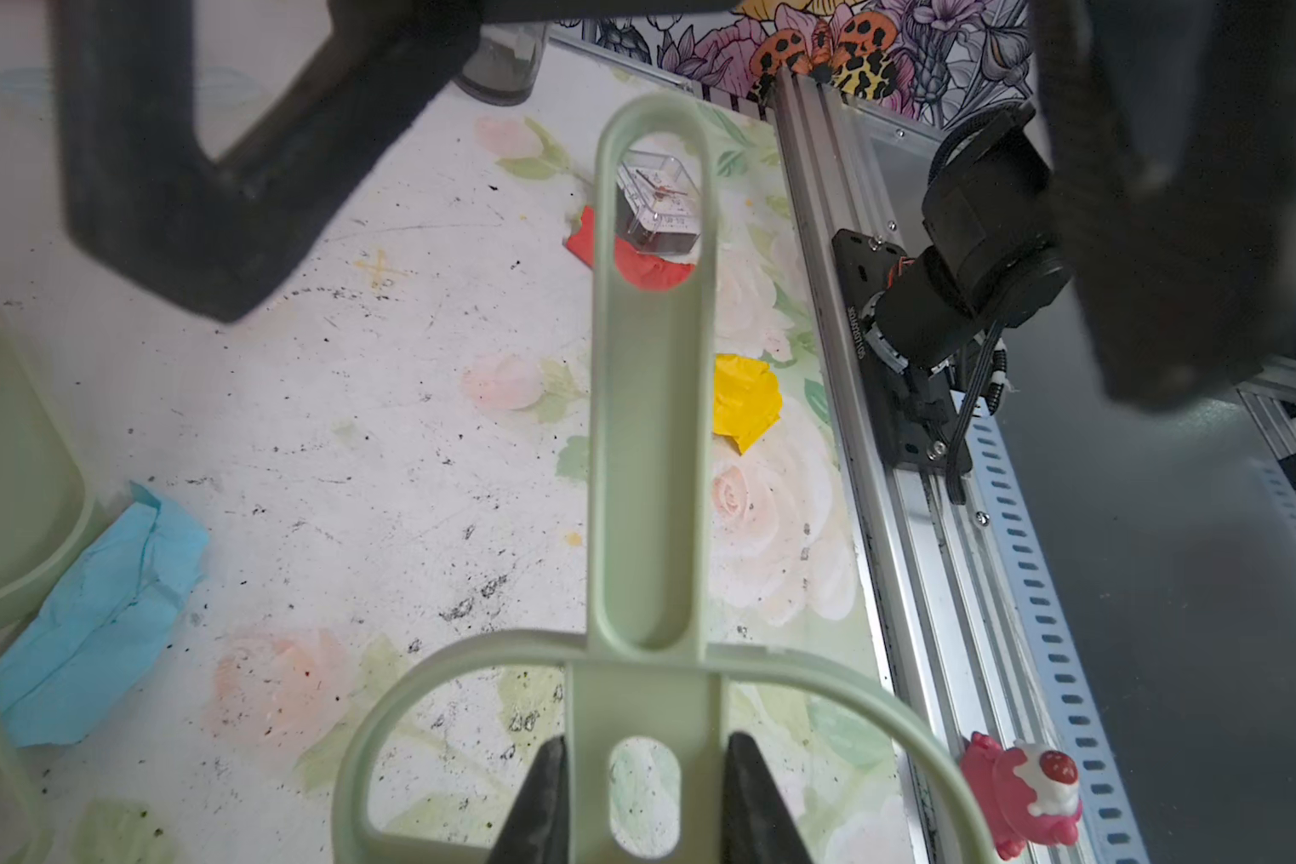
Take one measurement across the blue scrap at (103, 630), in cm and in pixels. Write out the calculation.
Physical size ~ 4.1 cm
Opposite edges: (52, 590), (151, 668)
Apparent size = sqrt((151 - 52)**2 + (668 - 590)**2) = 126 px
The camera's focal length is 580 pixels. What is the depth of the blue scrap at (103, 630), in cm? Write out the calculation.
Distance = focal length * physical size / apparent size = 580 * 4.1 / 126 = 18.9 cm
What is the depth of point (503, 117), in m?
0.40
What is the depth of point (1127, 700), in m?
0.36
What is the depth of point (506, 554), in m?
0.27
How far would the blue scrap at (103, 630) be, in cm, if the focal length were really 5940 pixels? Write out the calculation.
Distance = focal length * physical size / apparent size = 5940 * 4.1 / 126 = 193.3 cm
